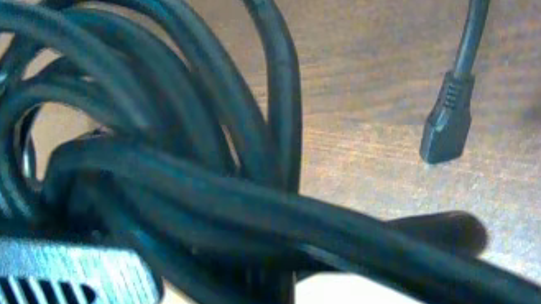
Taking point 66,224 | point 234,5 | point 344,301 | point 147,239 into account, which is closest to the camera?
point 147,239

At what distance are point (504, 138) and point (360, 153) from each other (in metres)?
0.082

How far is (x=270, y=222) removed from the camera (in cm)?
7.6

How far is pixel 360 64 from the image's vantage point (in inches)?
11.69

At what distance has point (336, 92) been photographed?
12.34 inches

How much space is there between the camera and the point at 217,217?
0.261 feet

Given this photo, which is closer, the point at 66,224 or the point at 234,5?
the point at 66,224

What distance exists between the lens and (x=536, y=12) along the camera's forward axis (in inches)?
8.53

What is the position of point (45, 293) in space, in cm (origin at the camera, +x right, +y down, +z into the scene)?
(-5.0, 3.2, 11.3)

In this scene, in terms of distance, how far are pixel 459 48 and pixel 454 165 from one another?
50mm

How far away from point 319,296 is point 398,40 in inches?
5.96

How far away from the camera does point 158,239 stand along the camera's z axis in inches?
3.34

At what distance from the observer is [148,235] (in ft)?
0.281

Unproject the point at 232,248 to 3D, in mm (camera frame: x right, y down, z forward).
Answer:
(-6, 14, 79)

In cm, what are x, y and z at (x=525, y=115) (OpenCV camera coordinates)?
(9.5, -1.4, 21.9)

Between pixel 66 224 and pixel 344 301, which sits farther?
pixel 344 301

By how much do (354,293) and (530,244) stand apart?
0.104m

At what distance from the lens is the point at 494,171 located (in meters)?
0.230

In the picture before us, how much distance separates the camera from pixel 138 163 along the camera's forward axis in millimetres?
85

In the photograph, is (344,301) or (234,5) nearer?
(344,301)

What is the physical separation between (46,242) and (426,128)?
17.9cm

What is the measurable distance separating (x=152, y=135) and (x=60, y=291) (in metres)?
0.048

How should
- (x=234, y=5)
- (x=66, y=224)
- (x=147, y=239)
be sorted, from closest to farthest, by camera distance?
(x=147, y=239), (x=66, y=224), (x=234, y=5)
